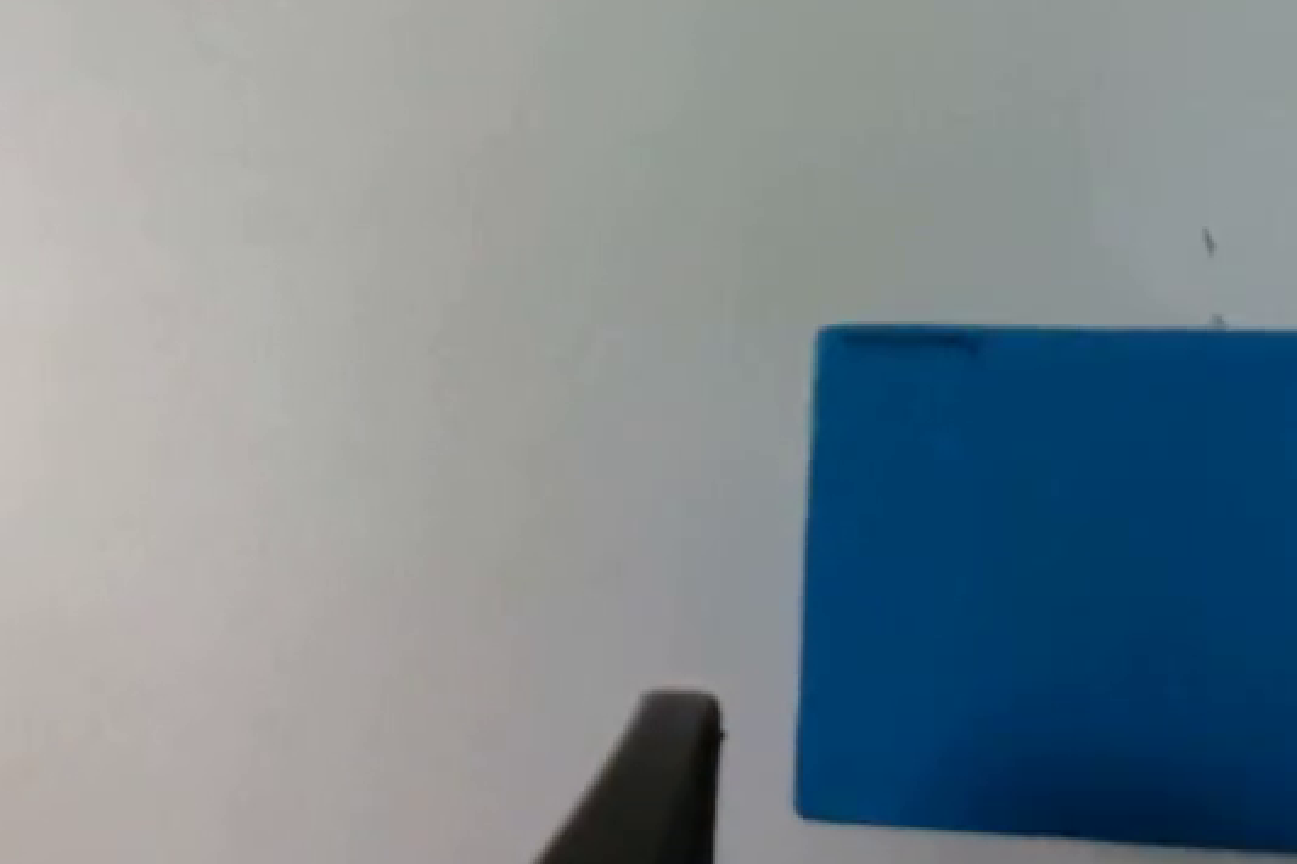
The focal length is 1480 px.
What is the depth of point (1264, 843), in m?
0.138
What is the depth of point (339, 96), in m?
0.229
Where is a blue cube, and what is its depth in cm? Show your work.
Pixel: (1074, 531)
Opposite edges: (1068, 836), (1089, 328)
Size in the image = √((1089 − 1068)² + (836 − 328)²) = 508 px
Real size ≈ 5.0 cm
Depth = focal length × real size ÷ size in the image = 1480 × 5.0 ÷ 508 = 14.6 cm
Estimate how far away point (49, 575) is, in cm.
22.4
